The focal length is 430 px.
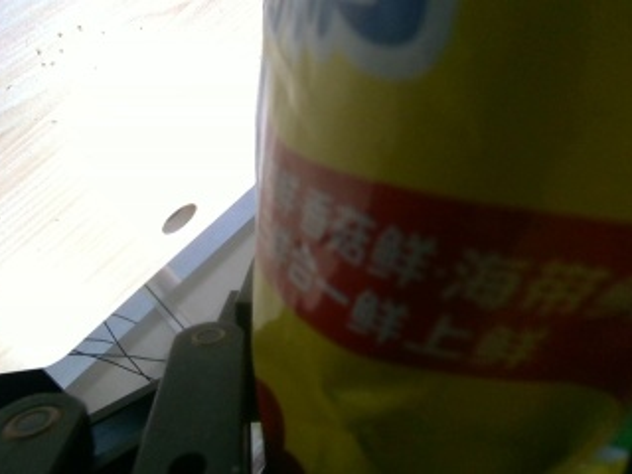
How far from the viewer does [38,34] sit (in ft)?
0.746

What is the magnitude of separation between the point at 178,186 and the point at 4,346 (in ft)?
0.699

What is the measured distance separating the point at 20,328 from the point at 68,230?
11.7cm

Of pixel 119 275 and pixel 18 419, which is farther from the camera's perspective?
pixel 119 275

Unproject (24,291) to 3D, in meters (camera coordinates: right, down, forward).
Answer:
(-0.242, 0.045, 0.361)

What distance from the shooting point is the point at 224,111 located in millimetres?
411

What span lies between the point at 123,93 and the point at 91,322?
30.9cm

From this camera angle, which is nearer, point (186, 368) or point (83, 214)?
point (186, 368)

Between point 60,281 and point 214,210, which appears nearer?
point 60,281

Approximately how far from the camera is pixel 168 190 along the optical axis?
16.99 inches

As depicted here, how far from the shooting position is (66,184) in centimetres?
31.5

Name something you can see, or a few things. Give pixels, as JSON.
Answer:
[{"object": "bag", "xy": [500, 245]}]

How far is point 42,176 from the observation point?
292mm

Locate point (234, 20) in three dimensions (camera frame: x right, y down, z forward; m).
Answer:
(-0.064, -0.169, 0.336)

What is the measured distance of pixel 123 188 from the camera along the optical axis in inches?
14.62

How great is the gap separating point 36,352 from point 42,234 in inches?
7.23

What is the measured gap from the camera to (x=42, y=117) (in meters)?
0.262

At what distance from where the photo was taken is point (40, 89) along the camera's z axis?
24.9cm
